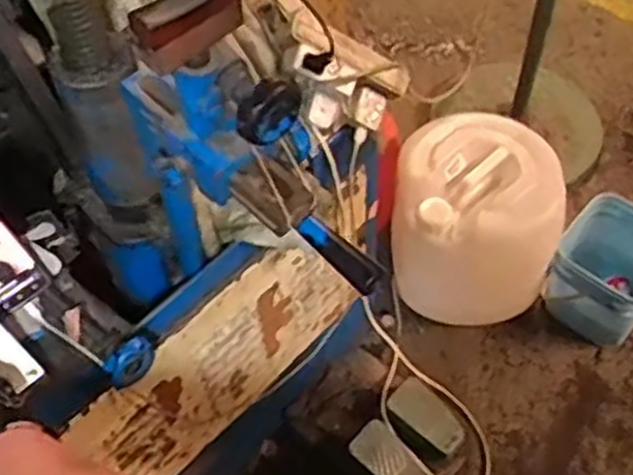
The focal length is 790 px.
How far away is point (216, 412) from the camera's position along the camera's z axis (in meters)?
1.137

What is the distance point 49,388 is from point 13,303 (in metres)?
0.104

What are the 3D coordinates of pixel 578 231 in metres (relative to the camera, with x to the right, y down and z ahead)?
(0.530, -0.013, 1.549)

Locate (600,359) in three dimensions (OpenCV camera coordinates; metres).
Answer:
(0.570, 0.245, 1.526)

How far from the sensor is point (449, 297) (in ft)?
5.304

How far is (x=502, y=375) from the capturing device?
4.926 ft

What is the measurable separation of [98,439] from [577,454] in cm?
92.1

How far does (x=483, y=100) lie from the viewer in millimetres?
1995

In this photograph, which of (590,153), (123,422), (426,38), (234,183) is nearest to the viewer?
(234,183)

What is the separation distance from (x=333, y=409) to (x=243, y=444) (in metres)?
0.203

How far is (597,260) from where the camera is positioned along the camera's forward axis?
1574 mm

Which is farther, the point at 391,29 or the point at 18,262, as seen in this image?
the point at 391,29

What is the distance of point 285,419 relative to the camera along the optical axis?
1.428m

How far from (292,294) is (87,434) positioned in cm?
32.8

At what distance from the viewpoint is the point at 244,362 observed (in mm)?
1137

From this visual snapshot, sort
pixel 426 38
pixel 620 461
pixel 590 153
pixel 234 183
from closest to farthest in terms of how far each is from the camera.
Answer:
pixel 234 183, pixel 620 461, pixel 590 153, pixel 426 38

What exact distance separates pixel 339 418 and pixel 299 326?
27.0 cm

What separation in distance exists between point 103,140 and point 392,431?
760 mm

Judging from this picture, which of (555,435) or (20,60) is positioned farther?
(555,435)

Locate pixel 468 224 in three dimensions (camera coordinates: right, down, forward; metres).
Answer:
(0.257, -0.023, 1.315)

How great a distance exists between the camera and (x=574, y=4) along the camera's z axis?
2.192m

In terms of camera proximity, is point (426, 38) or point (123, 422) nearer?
point (123, 422)

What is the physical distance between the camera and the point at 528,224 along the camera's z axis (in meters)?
1.368
